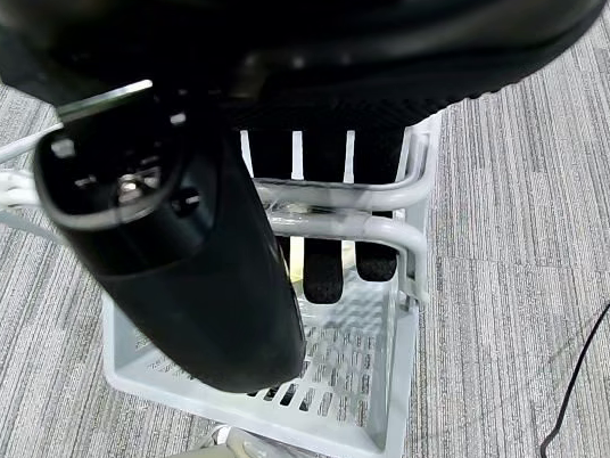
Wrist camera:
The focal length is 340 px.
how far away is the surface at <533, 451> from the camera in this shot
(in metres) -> 0.52 m
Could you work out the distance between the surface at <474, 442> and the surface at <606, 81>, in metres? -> 0.83 m
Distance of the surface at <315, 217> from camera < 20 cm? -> Yes
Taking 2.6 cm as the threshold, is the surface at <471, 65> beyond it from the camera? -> Yes
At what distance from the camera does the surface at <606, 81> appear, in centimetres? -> 79 cm
